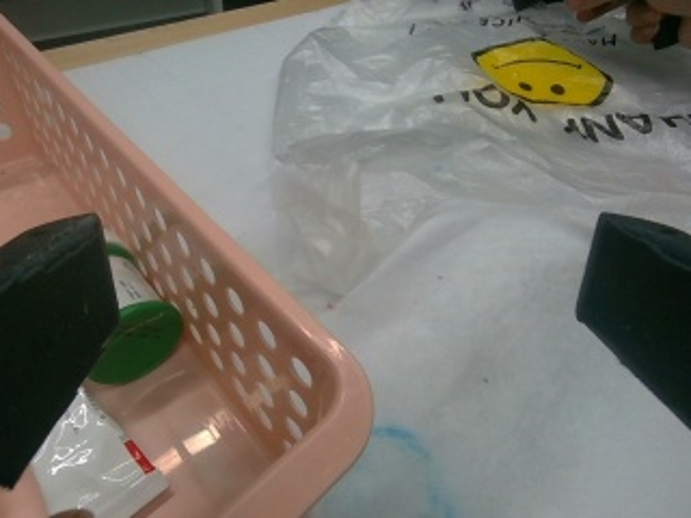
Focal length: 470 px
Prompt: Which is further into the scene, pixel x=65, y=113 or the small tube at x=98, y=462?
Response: Pixel x=65, y=113

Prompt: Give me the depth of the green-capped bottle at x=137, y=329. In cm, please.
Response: Approx. 17.0 centimeters

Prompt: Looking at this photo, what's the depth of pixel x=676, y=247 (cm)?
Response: Approx. 6.9 centimeters

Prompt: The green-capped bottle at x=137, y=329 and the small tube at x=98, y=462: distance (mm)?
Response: Approx. 46 millimeters

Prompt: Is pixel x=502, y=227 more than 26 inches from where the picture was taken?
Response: No

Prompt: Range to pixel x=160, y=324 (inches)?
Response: Approx. 7.0 inches

